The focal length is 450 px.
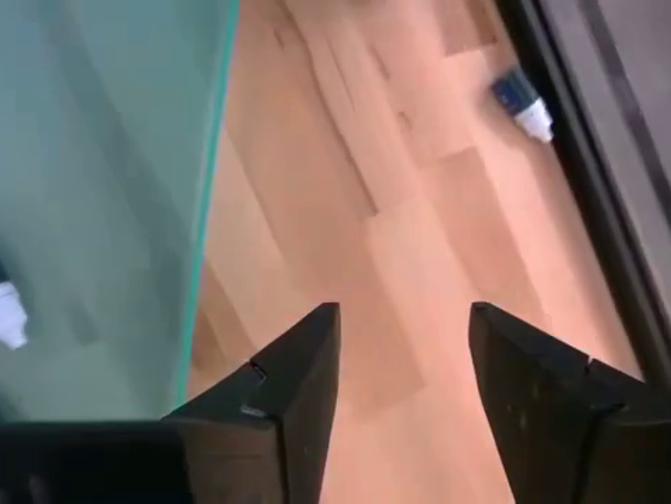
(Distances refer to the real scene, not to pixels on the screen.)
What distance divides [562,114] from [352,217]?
0.146 m

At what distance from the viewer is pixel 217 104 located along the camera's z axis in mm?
231

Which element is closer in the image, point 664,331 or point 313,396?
point 313,396

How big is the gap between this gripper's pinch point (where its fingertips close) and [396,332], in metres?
0.141

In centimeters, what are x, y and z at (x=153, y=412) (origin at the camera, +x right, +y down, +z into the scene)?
(-8.3, 7.3, 21.4)

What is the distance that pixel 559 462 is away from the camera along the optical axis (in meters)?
0.069

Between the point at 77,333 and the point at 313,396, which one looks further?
the point at 77,333

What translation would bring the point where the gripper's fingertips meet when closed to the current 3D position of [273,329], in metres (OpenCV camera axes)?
(-0.050, 0.020, 0.122)

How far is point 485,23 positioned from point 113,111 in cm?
21.7

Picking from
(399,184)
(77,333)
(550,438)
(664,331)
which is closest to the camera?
(550,438)

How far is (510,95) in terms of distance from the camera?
10.29 inches

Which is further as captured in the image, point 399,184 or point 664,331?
point 664,331

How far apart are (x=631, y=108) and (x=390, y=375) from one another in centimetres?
163.6

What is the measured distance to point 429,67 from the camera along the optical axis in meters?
0.262

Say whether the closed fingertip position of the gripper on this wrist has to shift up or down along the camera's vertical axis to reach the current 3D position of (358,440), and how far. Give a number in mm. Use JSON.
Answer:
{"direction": "down", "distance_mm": 79}

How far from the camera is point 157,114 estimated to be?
0.734ft

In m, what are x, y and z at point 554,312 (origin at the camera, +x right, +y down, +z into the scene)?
(0.136, 0.038, 0.271)

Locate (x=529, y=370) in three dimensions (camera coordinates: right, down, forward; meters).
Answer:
(0.034, 0.021, 0.078)

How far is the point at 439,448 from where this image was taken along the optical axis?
24.7 centimetres

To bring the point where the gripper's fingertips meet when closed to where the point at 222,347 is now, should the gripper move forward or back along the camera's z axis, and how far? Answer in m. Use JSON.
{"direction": "forward", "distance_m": 0.116}

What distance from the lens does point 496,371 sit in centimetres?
9.3

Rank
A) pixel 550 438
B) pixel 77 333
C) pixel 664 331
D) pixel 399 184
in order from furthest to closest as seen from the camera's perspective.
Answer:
pixel 664 331, pixel 399 184, pixel 77 333, pixel 550 438

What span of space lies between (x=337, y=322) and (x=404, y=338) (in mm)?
156

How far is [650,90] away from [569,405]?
5.834 ft

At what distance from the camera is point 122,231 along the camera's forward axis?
216 mm

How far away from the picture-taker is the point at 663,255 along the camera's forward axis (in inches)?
53.98

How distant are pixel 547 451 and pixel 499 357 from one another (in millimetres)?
22
